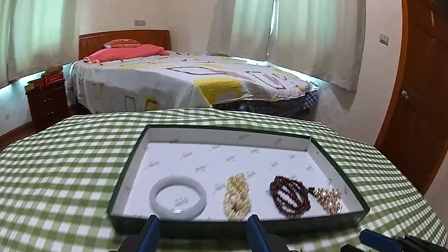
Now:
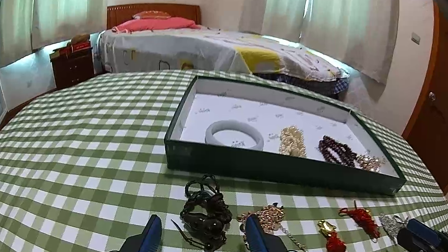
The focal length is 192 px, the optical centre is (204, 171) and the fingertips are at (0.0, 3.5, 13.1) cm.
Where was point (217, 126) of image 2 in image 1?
[161, 184]
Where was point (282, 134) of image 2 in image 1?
[229, 183]
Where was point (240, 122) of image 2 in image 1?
[186, 177]
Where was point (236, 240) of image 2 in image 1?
out of view
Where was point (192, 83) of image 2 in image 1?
[142, 134]
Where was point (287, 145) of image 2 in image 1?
[232, 196]
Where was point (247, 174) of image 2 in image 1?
[187, 235]
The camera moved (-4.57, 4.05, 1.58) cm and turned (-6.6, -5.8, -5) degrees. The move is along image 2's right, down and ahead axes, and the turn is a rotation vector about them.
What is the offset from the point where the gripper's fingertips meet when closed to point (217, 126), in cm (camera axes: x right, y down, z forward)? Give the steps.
Same point in image 1: (161, 184)
Lens distortion: small
Without the rotation = (161, 184) rotated by (6.6, 5.8, 5) degrees = (181, 159)
Disparity in x = 181 − 217 = -36 px
Pixels from centre = 181 − 204 = -23 px
Depth = (focal length × move right − pixels from centre × move ahead) ÷ disparity = (192 × (-4.57) − (-23) × 1.58) ÷ (-36) = (-877.44 − (-36.34)) ÷ (-36) = -841.1 ÷ (-36) = 23.4 cm
Right of the camera ≈ 1.6 cm
Down from the camera ≈ -5.7 cm
From the fingertips = (right, down, depth) − fingertips = (1.6, -5.7, 23.4) − (0.0, 3.5, 13.1) = (1.6, -9.2, 10.3) cm
If I closed now, would that point be between the fingertips? no
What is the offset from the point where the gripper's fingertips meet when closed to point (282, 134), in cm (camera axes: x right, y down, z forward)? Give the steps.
Same point in image 1: (229, 183)
Lens distortion: too large to triangulate
Depth ≈ 23.9 cm
Right of the camera ≈ 10.5 cm
Down from the camera ≈ -5.1 cm
From the fingertips = (right, down, depth) − fingertips = (10.5, -5.1, 23.9) − (0.0, 3.5, 13.1) = (10.5, -8.6, 10.8) cm
If I closed now, would that point be between the fingertips? no
